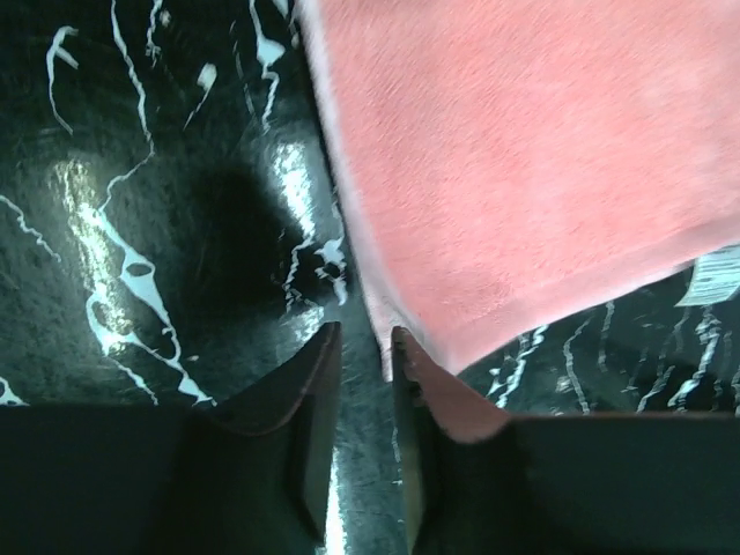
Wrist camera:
How long is a straight line from the fingertips to the pink towel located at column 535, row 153?
Options: 12 millimeters | 105 millimeters | 24 millimeters | 51 millimeters
Answer: 105 millimeters
